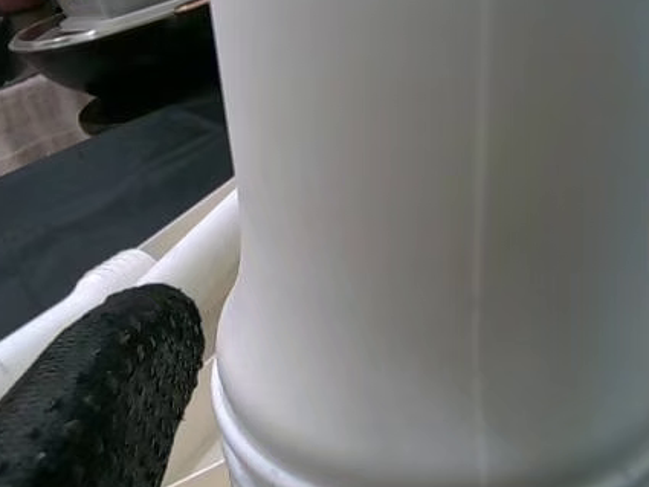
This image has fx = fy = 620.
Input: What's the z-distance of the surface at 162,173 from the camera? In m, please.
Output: 0.520
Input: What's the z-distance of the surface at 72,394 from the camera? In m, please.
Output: 0.066
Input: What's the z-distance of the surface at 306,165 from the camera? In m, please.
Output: 0.056
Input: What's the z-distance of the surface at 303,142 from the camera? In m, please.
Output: 0.056
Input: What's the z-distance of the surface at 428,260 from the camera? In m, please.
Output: 0.054
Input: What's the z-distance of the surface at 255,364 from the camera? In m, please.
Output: 0.064
